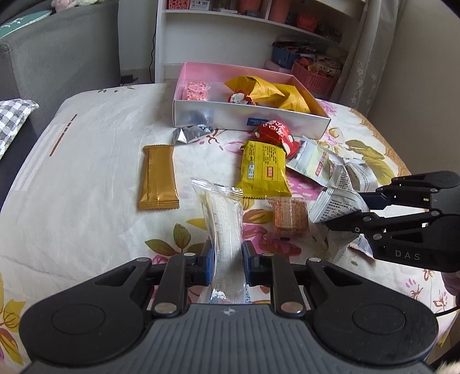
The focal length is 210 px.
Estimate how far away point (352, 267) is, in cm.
19.9
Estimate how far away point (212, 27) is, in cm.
91.0
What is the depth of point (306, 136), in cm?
33.5
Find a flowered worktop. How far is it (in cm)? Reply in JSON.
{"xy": [86, 178], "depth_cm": 22.2}
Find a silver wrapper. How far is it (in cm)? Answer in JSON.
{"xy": [191, 134], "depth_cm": 27.6}
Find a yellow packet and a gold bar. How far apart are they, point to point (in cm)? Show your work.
Yellow packet: at (263, 168), depth ≈ 24.5 cm
Gold bar: at (158, 178), depth ≈ 22.9 cm
Gap across the image ≈ 11.9 cm
Depth gap = 24.5 - 22.9 = 1.6 cm
Total distance = √(gap across the image² + depth gap²) = √(11.9² + 1.6²) = 12.0 cm
